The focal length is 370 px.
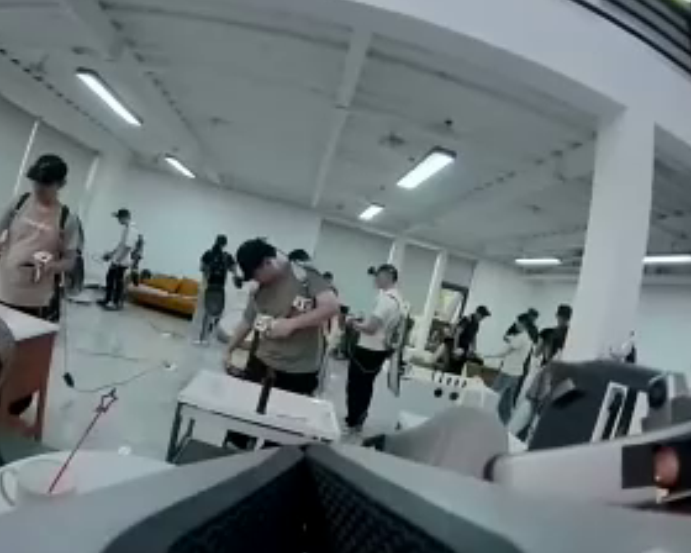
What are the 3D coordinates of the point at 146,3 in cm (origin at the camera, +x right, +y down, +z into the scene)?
(-135.4, -191.5, 201.6)

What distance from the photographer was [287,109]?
11.222ft

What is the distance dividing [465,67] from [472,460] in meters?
2.254

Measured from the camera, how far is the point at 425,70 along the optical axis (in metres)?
2.347

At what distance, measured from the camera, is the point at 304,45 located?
7.600ft

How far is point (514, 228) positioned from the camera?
5070 mm

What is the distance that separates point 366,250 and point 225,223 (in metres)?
2.115

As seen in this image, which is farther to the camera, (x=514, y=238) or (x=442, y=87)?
(x=514, y=238)

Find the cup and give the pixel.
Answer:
(43, 477)

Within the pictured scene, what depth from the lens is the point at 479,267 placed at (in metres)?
5.325

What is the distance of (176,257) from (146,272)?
0.515 metres

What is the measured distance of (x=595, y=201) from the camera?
6.249 feet

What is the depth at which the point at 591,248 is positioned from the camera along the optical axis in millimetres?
1879

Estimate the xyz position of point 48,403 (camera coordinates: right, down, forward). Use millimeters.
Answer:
(-2162, 966, 2187)

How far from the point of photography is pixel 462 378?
4.285 meters

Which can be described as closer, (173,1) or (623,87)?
(623,87)

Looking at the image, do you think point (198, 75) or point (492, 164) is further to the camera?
point (492, 164)

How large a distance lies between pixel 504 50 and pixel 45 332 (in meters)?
2.777
